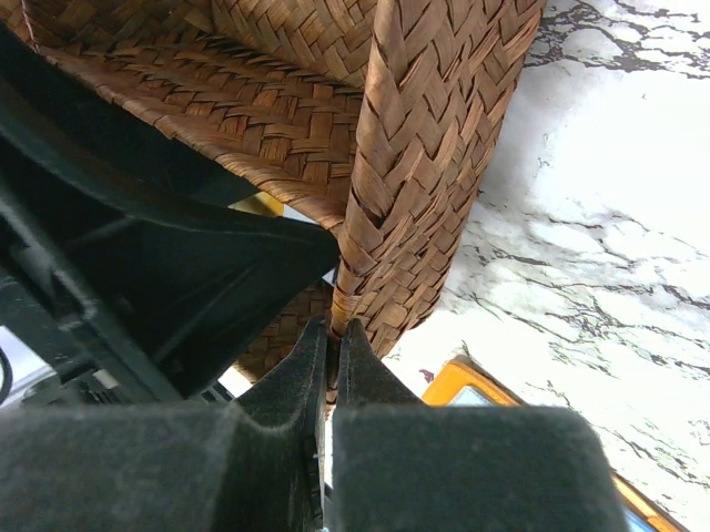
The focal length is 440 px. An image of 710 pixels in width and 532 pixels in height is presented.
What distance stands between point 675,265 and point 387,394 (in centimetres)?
10.8

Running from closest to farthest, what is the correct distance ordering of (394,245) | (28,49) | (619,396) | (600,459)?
(600,459) → (394,245) → (28,49) → (619,396)

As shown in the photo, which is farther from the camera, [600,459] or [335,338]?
[335,338]

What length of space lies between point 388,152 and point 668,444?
15.8 cm

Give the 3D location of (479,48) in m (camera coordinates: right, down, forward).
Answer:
(0.029, -0.053, 0.104)

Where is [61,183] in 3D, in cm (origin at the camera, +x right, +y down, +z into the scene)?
(-6.4, -1.9, 9.3)

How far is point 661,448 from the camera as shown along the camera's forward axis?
0.16m

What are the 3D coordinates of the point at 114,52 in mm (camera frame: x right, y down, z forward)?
(-104, -92, 183)

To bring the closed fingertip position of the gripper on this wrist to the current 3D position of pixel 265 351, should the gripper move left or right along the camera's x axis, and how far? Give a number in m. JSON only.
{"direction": "left", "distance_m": 0.035}

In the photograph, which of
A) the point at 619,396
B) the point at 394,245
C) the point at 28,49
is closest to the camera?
the point at 394,245

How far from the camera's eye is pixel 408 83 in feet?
0.29

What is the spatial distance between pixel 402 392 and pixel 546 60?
0.11 m

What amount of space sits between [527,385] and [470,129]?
12.1cm

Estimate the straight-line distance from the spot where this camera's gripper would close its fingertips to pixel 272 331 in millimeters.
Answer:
61

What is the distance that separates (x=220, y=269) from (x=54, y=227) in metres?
0.05

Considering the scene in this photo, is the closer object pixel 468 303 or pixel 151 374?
pixel 151 374

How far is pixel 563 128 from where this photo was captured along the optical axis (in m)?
0.14

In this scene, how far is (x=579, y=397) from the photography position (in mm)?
176

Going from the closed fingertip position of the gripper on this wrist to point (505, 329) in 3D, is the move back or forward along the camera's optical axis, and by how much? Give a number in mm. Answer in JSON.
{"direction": "forward", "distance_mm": 35}

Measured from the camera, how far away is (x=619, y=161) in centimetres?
12.9

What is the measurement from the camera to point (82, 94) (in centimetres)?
16.0

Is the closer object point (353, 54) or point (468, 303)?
point (353, 54)

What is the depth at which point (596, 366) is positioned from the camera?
0.542 feet

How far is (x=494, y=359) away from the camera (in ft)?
0.64

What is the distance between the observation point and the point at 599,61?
121mm

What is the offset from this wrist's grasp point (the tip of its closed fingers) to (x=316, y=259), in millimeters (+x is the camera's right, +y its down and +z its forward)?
(-9, -23, 10)

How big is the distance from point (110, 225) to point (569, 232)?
0.458 ft
